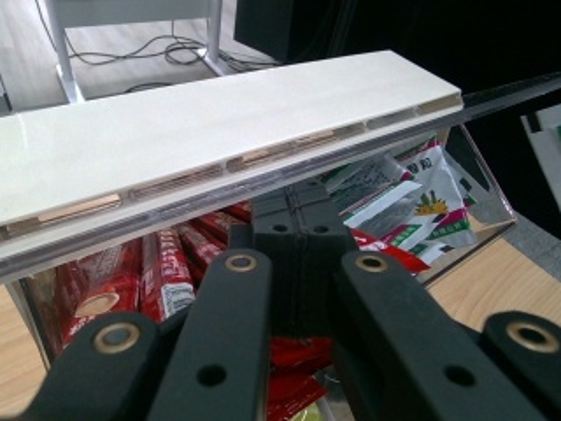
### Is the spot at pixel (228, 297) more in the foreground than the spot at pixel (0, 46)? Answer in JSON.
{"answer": true}

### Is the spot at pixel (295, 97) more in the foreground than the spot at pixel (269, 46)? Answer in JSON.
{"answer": true}

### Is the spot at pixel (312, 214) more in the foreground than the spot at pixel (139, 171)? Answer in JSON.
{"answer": true}

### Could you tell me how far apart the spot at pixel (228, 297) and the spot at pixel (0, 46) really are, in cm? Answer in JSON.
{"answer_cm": 241.1}

